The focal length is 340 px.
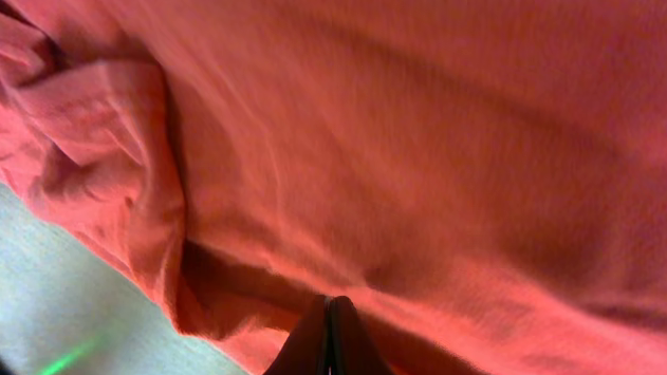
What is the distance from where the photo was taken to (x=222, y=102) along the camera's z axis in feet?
0.33

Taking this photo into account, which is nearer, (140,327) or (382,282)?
(382,282)

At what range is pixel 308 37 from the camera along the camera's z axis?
0.08 meters

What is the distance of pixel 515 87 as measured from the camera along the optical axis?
0.228ft

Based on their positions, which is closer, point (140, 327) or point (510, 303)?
point (510, 303)

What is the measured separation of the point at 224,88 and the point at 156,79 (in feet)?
0.08

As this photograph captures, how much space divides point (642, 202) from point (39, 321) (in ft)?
1.18

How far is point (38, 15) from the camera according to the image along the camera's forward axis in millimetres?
117

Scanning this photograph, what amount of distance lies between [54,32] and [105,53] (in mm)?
24

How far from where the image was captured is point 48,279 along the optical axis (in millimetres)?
227

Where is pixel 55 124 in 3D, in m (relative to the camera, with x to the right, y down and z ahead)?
(-0.093, -0.021, 0.112)

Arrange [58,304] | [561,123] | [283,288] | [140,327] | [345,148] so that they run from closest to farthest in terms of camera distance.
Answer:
1. [561,123]
2. [345,148]
3. [283,288]
4. [140,327]
5. [58,304]

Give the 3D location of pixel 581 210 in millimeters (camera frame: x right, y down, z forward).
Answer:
(52, 5, 71)

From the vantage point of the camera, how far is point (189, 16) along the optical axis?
0.09 meters

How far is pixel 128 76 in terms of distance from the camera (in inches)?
4.01

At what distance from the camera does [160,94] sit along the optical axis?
0.11 m

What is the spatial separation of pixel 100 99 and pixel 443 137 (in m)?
0.10

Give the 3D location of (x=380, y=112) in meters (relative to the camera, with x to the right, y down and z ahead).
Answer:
(0.011, -0.018, 0.082)

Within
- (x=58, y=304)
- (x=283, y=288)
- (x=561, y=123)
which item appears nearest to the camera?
(x=561, y=123)

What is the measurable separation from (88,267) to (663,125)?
249mm

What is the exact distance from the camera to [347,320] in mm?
75

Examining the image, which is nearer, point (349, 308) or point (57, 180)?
point (349, 308)
